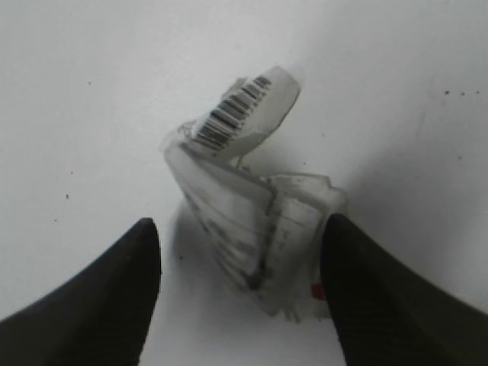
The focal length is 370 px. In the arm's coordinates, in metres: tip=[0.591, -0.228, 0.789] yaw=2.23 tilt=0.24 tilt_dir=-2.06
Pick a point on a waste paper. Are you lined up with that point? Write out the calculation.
Waste paper: at (255, 221)
Where the gripper would land: (241, 247)
Gap right in the image ≈ 0.004 m
Gap up in the image ≈ 0.017 m
Image right, in the arm's axes = (cos(yaw), sin(yaw)) = (cos(2.23), sin(2.23)) = (-0.612, 0.790)
Image up, in the arm's axes = (-sin(yaw), cos(yaw)) = (-0.790, -0.612)
Move = gap right × image right + gap up × image up = 0.004 × (-0.612, 0.790) + 0.017 × (-0.790, -0.612) = (-0.016, -0.007) m
Target = tip + move = (0.591, -0.228) + (-0.016, -0.007) = (0.575, -0.235) m
Distance to move = √((-0.016)² + (-0.007)²) = 0.017 m
Lined up (within 0.02 m)? 0.017 < 0.02, so yes
